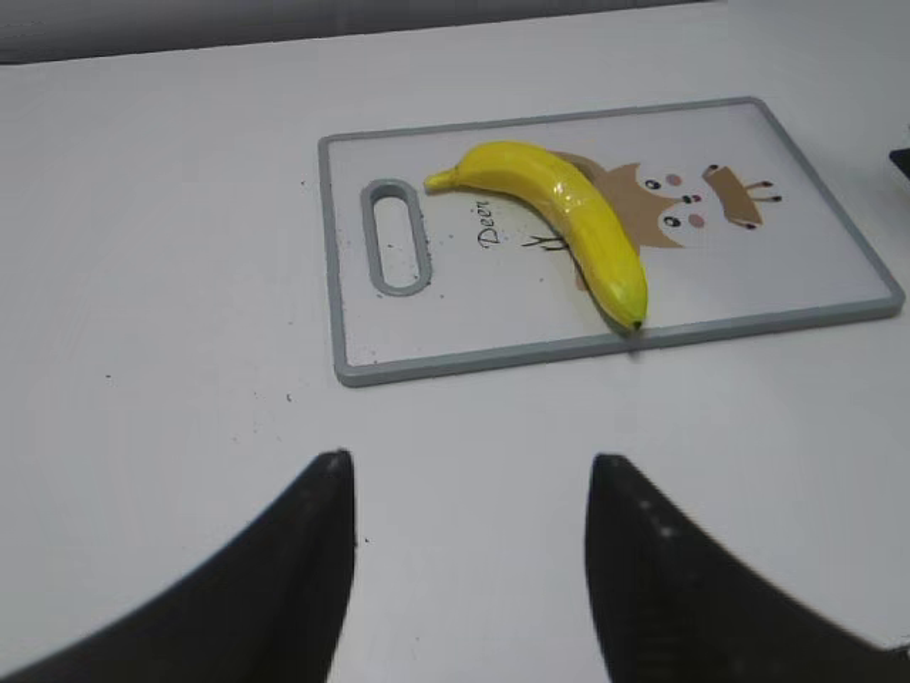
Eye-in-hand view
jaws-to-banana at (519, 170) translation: Right: 4 cm, up: 0 cm, forward: 39 cm.
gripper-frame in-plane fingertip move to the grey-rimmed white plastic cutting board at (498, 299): Right: 2 cm, down: 7 cm.
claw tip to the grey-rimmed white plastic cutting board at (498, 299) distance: 33 cm.
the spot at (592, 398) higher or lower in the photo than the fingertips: Higher.
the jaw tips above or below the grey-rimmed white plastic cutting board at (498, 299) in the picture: Below.
